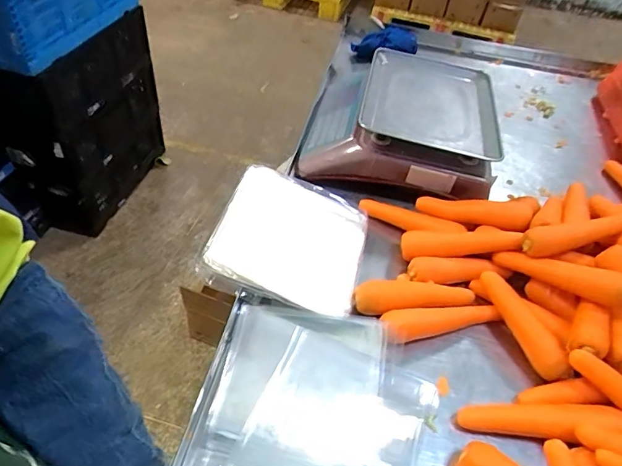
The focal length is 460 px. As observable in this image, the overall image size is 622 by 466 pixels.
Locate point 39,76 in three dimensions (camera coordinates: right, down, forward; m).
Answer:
(-0.826, -0.476, 1.412)

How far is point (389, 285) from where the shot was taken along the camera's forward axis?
2.138 feet

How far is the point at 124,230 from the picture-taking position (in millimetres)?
1882

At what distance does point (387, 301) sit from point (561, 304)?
0.843ft

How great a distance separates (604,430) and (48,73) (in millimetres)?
1590

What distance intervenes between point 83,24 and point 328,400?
156.6 centimetres

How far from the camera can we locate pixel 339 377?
0.578 m

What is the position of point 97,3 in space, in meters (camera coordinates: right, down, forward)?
(-0.741, -0.799, 1.616)

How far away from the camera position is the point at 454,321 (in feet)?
2.047

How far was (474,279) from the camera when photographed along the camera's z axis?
696mm

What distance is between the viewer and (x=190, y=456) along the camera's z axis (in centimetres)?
49.5

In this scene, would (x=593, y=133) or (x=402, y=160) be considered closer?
(x=402, y=160)

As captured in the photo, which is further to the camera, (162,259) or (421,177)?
(162,259)

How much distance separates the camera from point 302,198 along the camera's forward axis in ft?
2.445

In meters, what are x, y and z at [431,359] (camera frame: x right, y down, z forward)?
(0.162, 0.169, 0.622)

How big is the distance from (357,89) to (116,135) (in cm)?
120.9

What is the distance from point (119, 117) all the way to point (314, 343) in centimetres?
155.9

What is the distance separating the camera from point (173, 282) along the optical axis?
1.747 meters

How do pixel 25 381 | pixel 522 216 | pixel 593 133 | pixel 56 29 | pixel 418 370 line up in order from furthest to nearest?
pixel 56 29, pixel 593 133, pixel 522 216, pixel 418 370, pixel 25 381

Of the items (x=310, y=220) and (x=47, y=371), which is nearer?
(x=47, y=371)

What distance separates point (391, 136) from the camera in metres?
0.762

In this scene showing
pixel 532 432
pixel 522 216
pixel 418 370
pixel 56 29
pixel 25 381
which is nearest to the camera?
pixel 25 381

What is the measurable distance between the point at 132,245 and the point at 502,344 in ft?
5.036
